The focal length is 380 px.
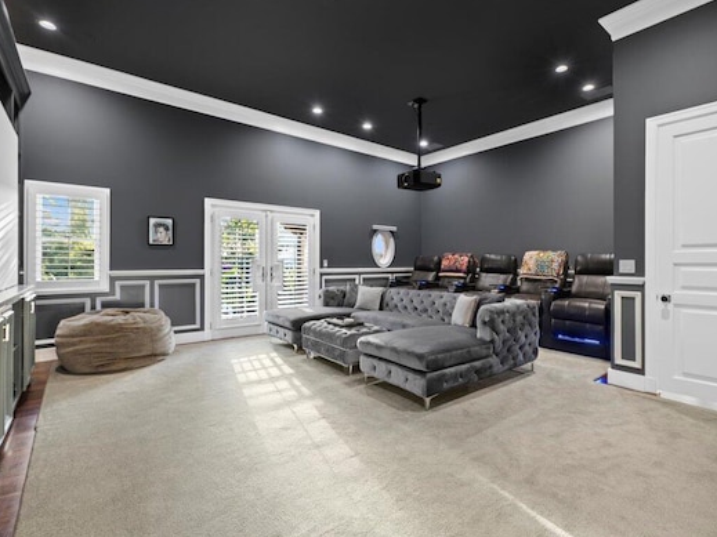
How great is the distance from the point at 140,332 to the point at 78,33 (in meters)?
3.12

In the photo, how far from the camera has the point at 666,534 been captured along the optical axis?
161 centimetres

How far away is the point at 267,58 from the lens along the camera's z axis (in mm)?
4335

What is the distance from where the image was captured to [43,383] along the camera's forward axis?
3866 millimetres

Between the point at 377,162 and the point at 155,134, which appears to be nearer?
the point at 155,134

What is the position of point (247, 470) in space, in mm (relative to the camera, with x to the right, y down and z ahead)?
(-617, 1136, 2226)

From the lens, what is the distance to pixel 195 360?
462 centimetres

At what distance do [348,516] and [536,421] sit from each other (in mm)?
1673

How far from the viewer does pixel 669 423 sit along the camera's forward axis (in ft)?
8.91

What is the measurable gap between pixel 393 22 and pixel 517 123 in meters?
3.50

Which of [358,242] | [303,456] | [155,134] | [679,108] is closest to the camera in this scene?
[303,456]

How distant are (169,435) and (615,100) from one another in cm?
474

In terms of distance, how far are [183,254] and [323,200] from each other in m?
2.53

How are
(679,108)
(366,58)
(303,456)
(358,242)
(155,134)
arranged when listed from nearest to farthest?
1. (303,456)
2. (679,108)
3. (366,58)
4. (155,134)
5. (358,242)

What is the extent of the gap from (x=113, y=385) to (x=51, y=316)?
5.23 ft

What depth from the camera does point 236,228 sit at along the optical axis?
19.4ft

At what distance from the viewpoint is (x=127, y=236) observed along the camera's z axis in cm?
512

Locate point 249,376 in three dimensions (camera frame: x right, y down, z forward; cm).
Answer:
(-110, 109, 400)

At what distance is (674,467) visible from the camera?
2123 mm

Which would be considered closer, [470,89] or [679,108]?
[679,108]

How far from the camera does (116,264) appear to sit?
16.5 feet

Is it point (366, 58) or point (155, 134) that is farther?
point (155, 134)

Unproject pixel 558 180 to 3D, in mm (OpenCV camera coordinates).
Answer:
(3200, -1411, 5943)
